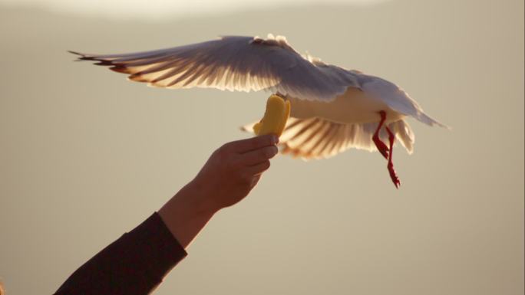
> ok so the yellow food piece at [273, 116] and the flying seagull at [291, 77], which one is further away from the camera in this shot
flying seagull
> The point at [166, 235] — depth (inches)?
44.8
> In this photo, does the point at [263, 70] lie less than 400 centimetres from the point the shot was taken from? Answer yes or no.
Yes.
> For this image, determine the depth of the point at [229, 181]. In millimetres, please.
1208
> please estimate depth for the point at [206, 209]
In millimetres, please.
1187
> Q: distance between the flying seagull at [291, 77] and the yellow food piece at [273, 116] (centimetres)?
23.7
